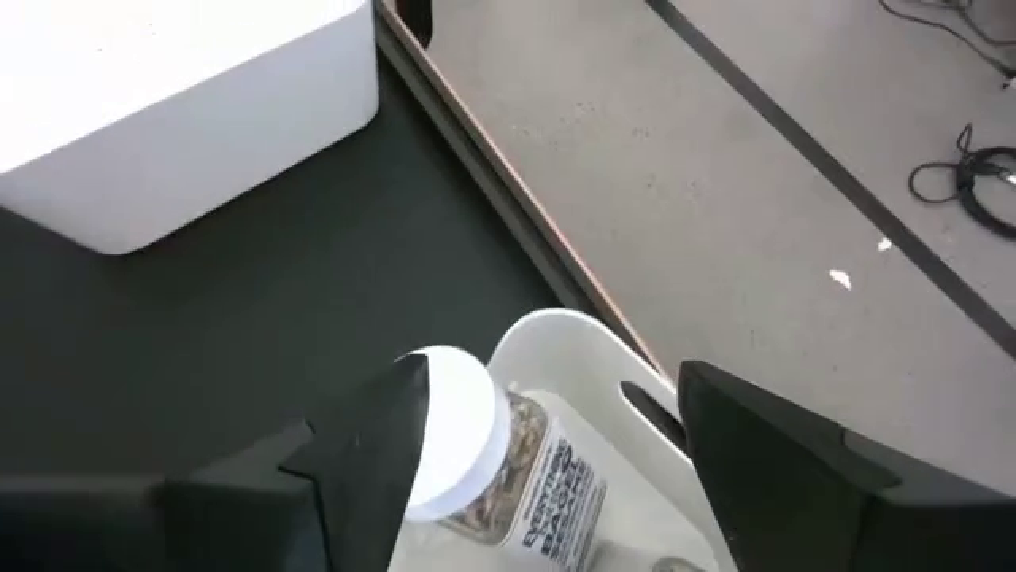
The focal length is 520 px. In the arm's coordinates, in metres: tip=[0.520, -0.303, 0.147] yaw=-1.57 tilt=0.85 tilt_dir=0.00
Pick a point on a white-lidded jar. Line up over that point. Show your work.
White-lidded jar: at (483, 461)
Where the gripper would land: (548, 417)
Offset right in the image ≈ -0.016 m
Offset up in the image ≈ -0.015 m
Image right, in the arm's axes = (cos(yaw), sin(yaw)) = (cos(-1.57), sin(-1.57)) = (0.001, -1.000)
Image up, in the arm's axes = (-sin(yaw), cos(yaw)) = (1.000, 0.001)
Move = offset right · image right + offset up · image up = -0.016 · (0.001, -1.000) + (-0.015) · (1.000, 0.001) = (-0.015, 0.016) m
Target = tip + move = (0.520, -0.303) + (-0.015, 0.016) = (0.505, -0.287) m
Length of the move = √((-0.015)² + 0.016²) = 0.022 m
Already lined up (within 0.02 m)? 0.022 ≥ 0.02, so no
